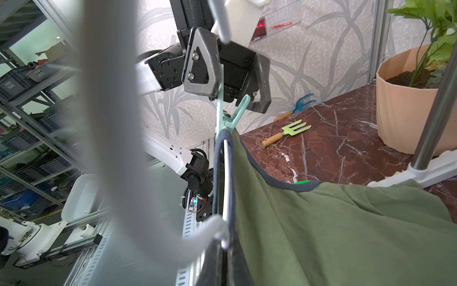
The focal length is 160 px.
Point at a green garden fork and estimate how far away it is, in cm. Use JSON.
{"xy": [291, 129], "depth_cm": 62.7}
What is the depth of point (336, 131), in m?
0.54
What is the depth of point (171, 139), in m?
0.83
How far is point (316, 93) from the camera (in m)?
0.73
